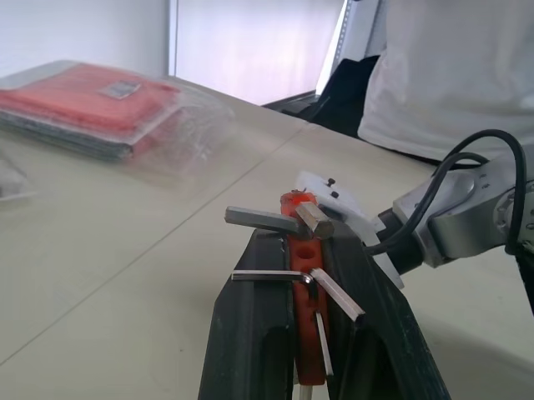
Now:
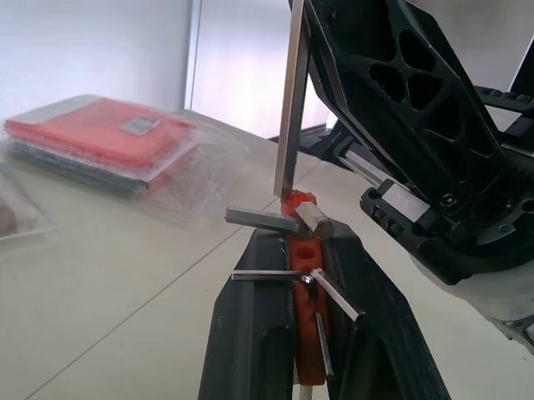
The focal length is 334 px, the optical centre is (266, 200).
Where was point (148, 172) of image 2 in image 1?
[132, 136]
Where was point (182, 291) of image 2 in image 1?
[170, 247]
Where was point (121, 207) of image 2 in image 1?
[106, 170]
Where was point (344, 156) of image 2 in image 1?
moved
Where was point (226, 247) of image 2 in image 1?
[213, 205]
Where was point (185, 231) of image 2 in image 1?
[172, 191]
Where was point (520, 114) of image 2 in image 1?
moved
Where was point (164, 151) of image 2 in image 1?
[147, 114]
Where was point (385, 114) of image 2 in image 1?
moved
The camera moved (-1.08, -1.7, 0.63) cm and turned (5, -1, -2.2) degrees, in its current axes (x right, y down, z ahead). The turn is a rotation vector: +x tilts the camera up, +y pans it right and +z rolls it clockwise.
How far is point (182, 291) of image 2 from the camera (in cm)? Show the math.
In image 1: (170, 247)
Lens distortion: small
Without the rotation = (170, 247) rotated by (-5, 1, 2.2) degrees = (173, 273)
Shift in y = 273 - 291 = -18 px
Pixels from centre = 273 - 200 = 73 px
Depth = (focal length * move down - pixels from centre * move ahead) / shift = (334 * (-1.7) - 73 * 0.63) / (-18) = (-567.8 - 45.99) / (-18) = -613.79 / (-18) = 34.1 cm
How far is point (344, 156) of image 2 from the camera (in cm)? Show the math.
In image 1: it moved, so can't triangulate
Depth by eye ~ 12.7 cm
